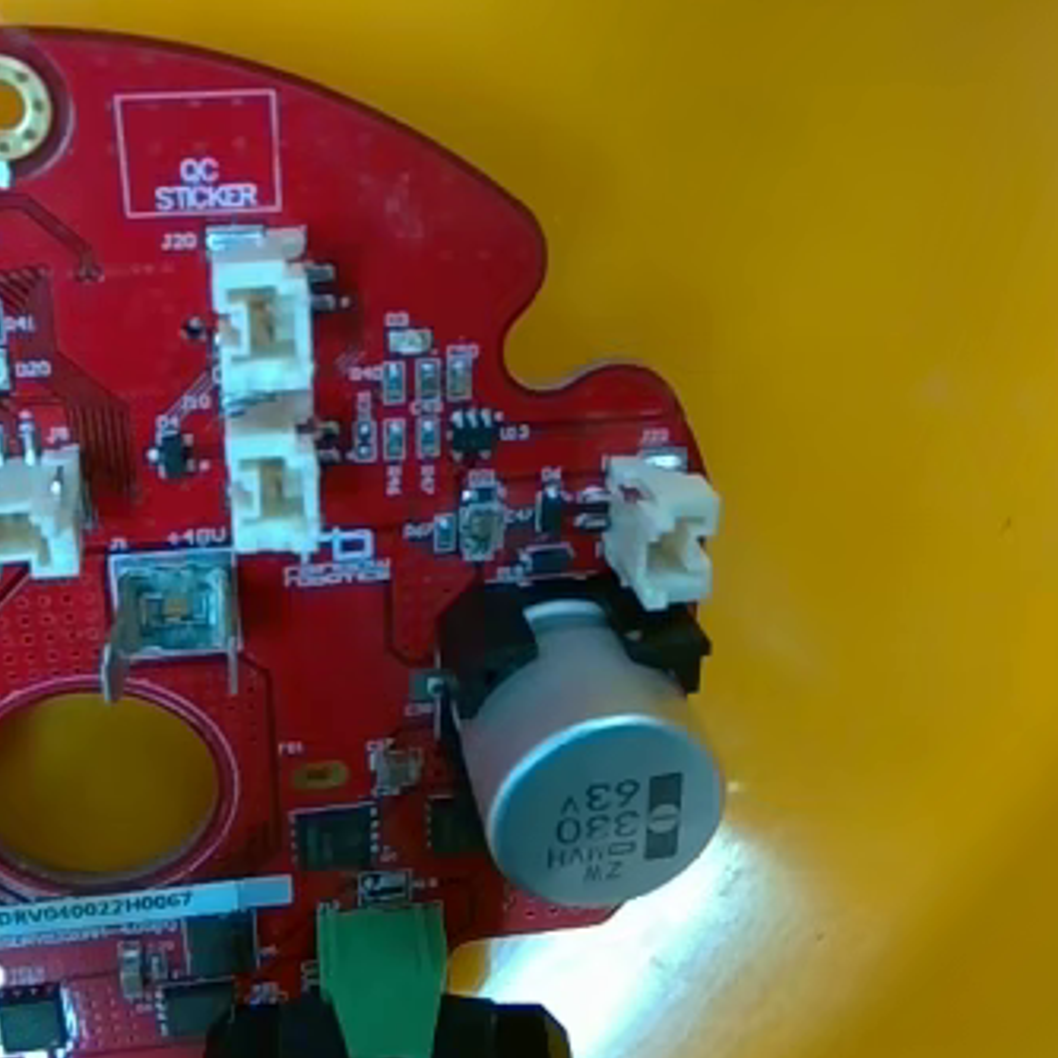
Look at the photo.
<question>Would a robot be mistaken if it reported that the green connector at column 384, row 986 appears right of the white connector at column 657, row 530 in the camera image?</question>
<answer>yes</answer>
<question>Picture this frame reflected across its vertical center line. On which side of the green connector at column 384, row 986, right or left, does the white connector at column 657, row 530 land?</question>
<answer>left</answer>
